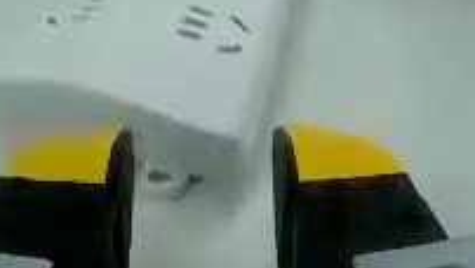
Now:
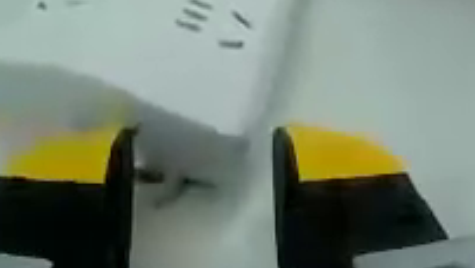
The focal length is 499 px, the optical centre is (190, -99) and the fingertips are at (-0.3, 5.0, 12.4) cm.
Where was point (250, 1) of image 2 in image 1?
[247, 4]
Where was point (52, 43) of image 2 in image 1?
[62, 59]
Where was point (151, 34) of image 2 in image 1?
[155, 43]
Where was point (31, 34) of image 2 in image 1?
[42, 49]
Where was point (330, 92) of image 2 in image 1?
[331, 90]
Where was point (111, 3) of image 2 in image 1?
[117, 15]
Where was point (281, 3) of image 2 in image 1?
[276, 4]
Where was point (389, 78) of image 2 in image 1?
[388, 70]
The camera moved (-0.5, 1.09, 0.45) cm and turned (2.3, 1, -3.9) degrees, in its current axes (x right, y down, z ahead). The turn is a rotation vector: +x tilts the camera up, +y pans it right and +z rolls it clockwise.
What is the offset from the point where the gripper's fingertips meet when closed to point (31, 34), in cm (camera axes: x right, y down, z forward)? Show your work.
In image 1: (42, 49)
Lens distortion: too large to triangulate
Depth by eye ≈ 13.5 cm
Right of the camera ≈ -4.6 cm
Down from the camera ≈ 3.8 cm
From the fingertips = (right, down, depth) - fingertips = (-4.6, 3.8, 13.5) - (-0.3, 5.0, 12.4) = (-4.3, -1.2, 1.1) cm
If I closed now, would that point be between the fingertips? maybe
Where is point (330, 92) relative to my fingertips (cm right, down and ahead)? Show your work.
In image 1: (331, 90)
Lens distortion: significant, but it mostly cancels in the depth
Corrected for the turn = (331, 90) rotated by (-2.3, -1, 3.9) degrees = (310, 121)
Parallax in y = 121 - 92 = 29 px
Pixels from centre = 121 - (-99) = 220 px
Depth = (focal length * move down - pixels from centre * move ahead) / parallax = (499 * 1.09 - 220 * 0.45) / 29 = (543.91 - 99) / 29 = 444.91 / 29 = 15.3 cm
Right of the camera ≈ 4.7 cm
Down from the camera ≈ 6.4 cm
From the fingertips = (right, down, depth) - fingertips = (4.7, 6.4, 15.3) - (-0.3, 5.0, 12.4) = (5.0, 1.4, 2.9) cm
If I closed now, would that point be between the fingertips? no
